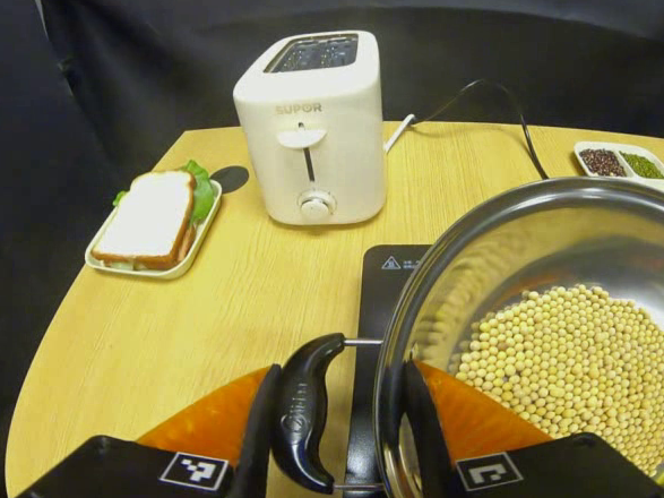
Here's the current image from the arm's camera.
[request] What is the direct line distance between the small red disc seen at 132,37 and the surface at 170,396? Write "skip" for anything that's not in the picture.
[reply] skip
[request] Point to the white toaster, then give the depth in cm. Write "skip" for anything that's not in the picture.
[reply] 313,127, 25.9 centimeters
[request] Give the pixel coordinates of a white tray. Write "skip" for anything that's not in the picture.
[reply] 165,274
